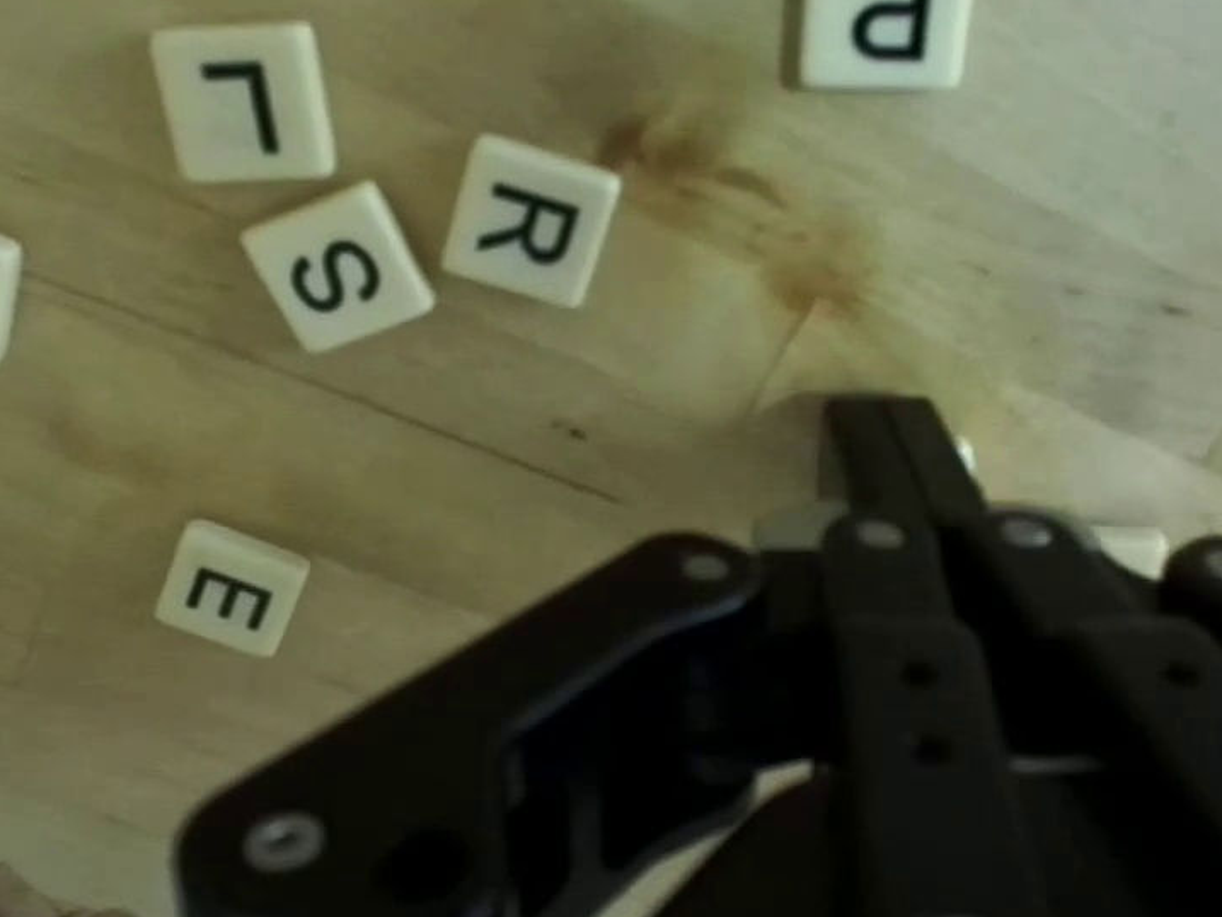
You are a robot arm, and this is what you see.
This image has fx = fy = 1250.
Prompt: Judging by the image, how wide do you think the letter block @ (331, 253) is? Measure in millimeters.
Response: approx. 19 mm

